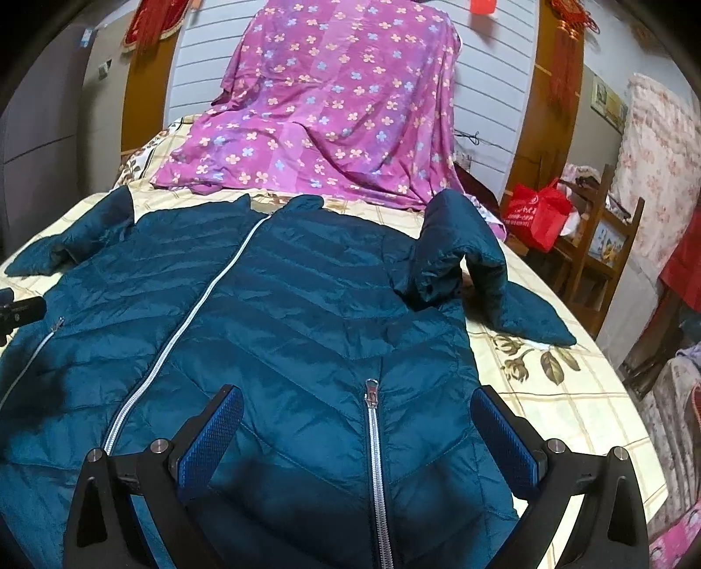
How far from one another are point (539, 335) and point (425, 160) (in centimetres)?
83.3

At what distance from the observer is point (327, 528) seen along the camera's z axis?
0.114m

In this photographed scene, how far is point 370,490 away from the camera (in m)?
0.138

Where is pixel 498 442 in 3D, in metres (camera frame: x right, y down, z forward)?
(0.052, 0.047, 0.079)

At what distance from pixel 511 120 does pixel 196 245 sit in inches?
54.91

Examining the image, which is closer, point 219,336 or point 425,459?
point 425,459

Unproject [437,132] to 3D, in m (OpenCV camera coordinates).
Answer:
(0.321, -0.675, 0.828)

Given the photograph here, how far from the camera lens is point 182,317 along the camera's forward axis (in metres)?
0.227

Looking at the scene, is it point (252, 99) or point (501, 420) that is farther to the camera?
point (252, 99)

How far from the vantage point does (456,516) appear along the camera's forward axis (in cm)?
12.3

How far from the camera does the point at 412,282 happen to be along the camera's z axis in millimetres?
290

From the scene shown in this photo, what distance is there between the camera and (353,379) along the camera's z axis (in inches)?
8.08

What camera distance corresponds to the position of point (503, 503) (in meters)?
0.129

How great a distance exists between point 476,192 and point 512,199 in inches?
10.78

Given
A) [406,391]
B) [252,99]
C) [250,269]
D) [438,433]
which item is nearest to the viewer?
[438,433]

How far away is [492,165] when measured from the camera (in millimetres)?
1047

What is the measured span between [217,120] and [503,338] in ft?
3.474

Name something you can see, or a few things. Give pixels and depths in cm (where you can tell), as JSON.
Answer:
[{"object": "wooden chair", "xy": [605, 244]}, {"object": "red bag", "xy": [539, 214], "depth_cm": 88.8}, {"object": "purple flowered sheet", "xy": [324, 113], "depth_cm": 83.7}, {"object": "printed flower", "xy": [518, 369], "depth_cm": 27.1}]
